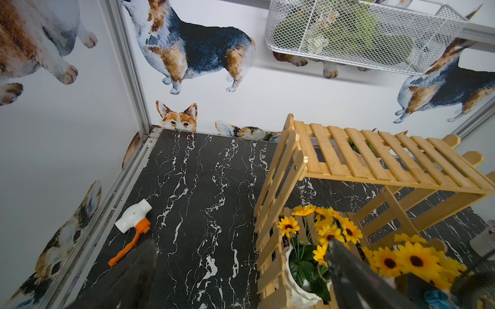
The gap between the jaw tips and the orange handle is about 14.7 inches.
